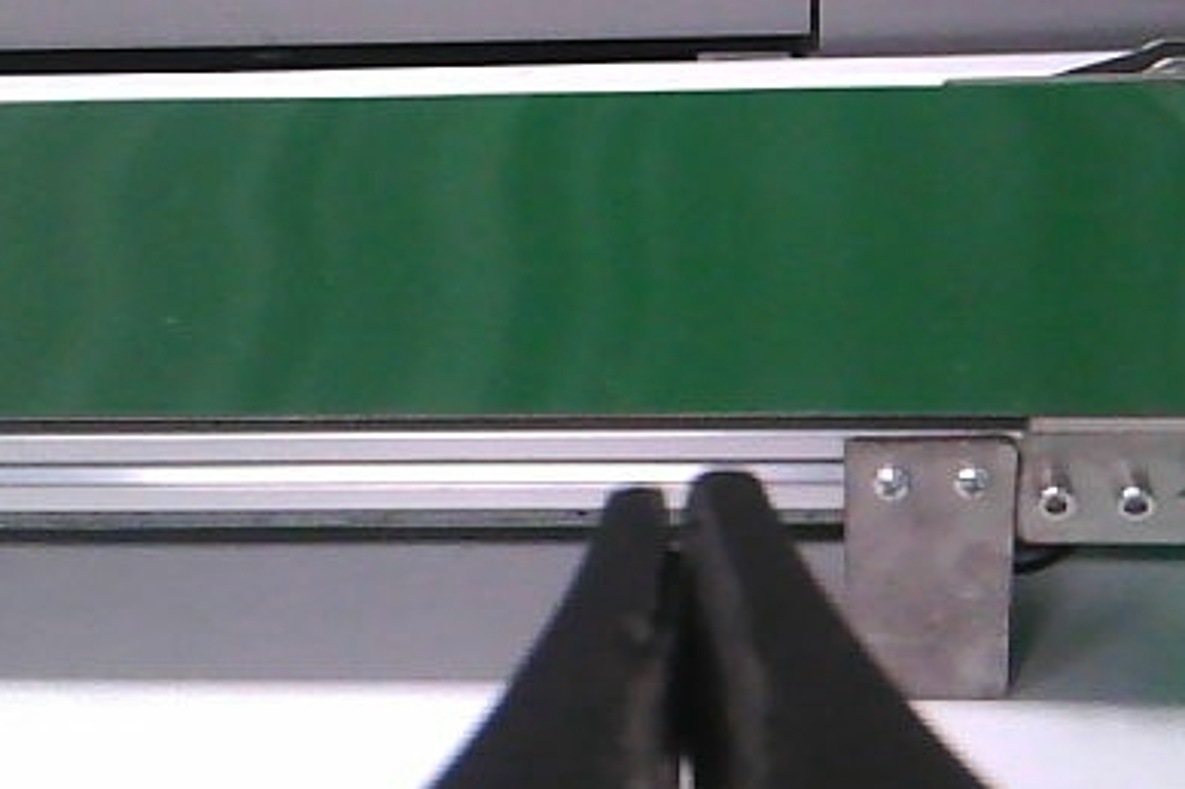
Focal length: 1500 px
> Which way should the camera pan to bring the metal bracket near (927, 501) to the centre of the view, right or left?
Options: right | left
right
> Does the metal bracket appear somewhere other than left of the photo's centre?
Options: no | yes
yes
